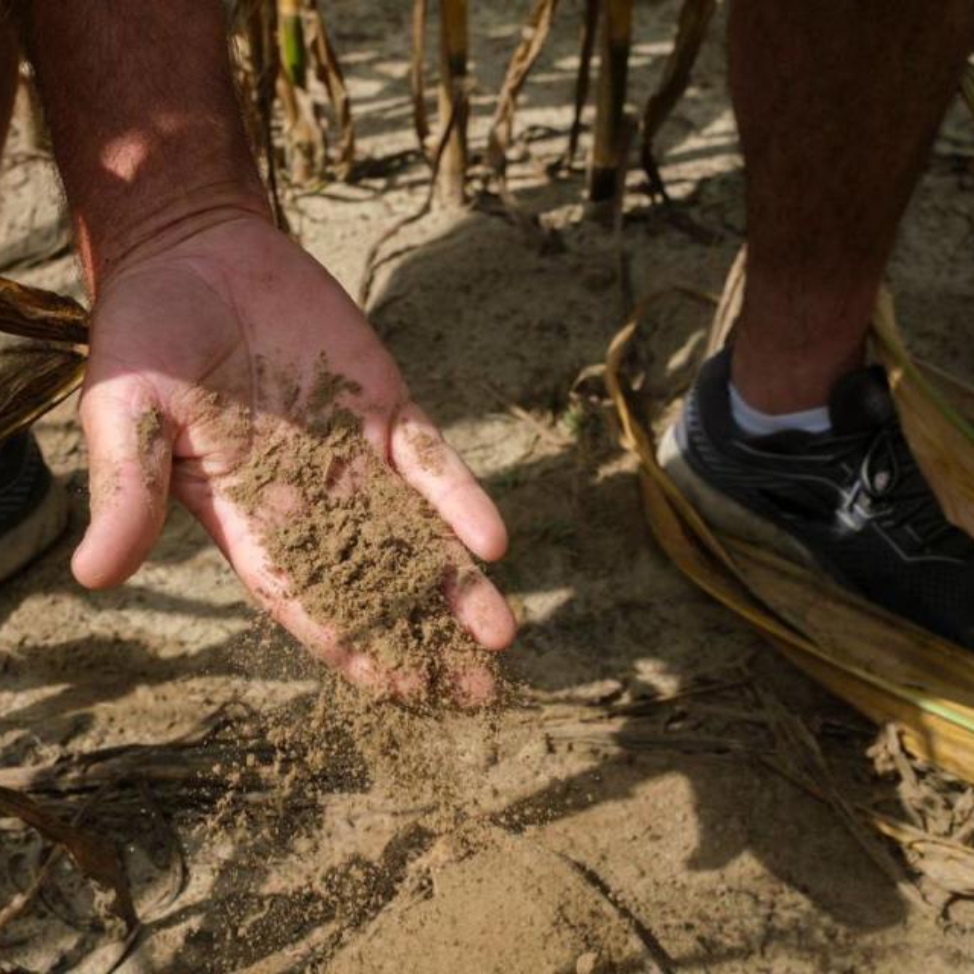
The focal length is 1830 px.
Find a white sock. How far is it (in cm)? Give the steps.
Position in the image: (778, 420)
Endpoints: (732, 413), (831, 425)
Span in pixels = sqrt((831 - 732)^2 + (425 - 413)^2) = 100 px
Real span: about 6.8 cm
Distance from the camera = focal length * real span / span in pixels = 1830 * 6.8 / 100 = 124.4 cm
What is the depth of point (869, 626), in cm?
117.4
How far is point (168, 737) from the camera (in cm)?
116.6
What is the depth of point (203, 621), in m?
1.260
